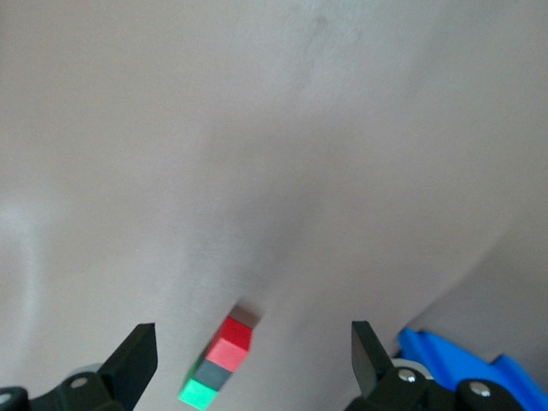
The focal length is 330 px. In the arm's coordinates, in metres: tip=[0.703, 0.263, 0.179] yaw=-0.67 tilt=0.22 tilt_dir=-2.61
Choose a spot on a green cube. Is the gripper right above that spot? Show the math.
Green cube: pixel (199, 396)
Spot straight below the gripper: (277, 208)
Error right in the picture ≈ -0.089 m
Error up in the picture ≈ -0.213 m
Picture right, in the arm's axes = (cos(yaw), sin(yaw)) = (cos(-0.67), sin(-0.67)) = (0.784, -0.621)
Picture up, in the arm's axes = (-sin(yaw), cos(yaw)) = (0.621, 0.784)
Move = error right * picture right + error up * picture up = -0.089 * (0.784, -0.621) + (-0.213) * (0.621, 0.784) = (-0.202, -0.112) m
New position = tip + move = (0.703, 0.263) + (-0.202, -0.112) = (0.501, 0.151) m
Length of the move = sqrt((-0.202)^2 + (-0.112)^2) = 0.231 m
Lined up (within 0.02 m)? 0.231 >= 0.02, so no
